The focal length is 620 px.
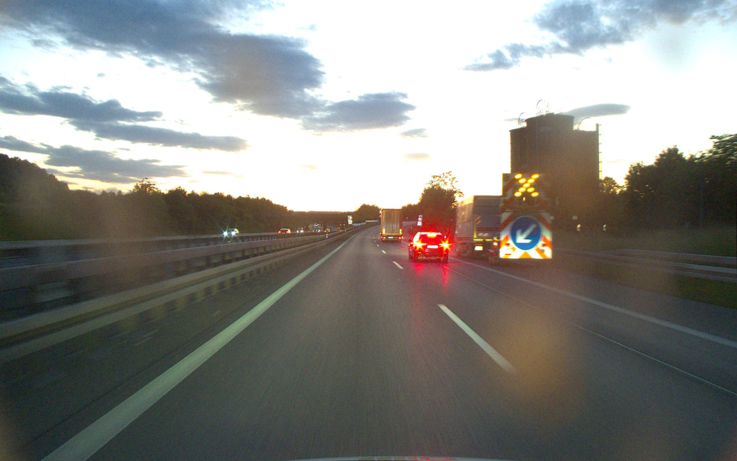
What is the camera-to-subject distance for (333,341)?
28.2 ft

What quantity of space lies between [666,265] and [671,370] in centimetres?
1161

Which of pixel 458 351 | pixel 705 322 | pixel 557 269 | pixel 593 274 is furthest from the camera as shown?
pixel 557 269

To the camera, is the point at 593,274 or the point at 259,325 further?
the point at 593,274

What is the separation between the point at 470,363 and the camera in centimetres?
724

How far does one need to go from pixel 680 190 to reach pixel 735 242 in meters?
59.7

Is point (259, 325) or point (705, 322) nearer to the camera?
point (259, 325)

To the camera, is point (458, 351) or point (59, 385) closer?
point (59, 385)

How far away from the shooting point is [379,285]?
1745 cm

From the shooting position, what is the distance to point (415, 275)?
21292 mm

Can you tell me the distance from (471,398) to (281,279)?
14054 mm

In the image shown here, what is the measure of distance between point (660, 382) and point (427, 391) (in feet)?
8.07

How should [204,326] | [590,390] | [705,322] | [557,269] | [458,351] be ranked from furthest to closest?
[557,269]
[705,322]
[204,326]
[458,351]
[590,390]

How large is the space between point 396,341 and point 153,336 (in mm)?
3527

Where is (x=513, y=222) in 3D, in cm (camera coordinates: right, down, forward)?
(612, -18, 2735)

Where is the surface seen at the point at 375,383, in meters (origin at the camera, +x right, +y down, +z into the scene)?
(0.01, 1.51, 6.26)

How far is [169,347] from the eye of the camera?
814cm

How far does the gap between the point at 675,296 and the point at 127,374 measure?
42.4 feet

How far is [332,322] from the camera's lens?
33.9 ft

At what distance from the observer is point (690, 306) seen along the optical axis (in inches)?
510

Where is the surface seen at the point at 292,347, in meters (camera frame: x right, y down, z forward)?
(-1.07, 1.50, 8.10)

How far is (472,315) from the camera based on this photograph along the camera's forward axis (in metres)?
11.3

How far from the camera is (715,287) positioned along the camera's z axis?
49.1 ft
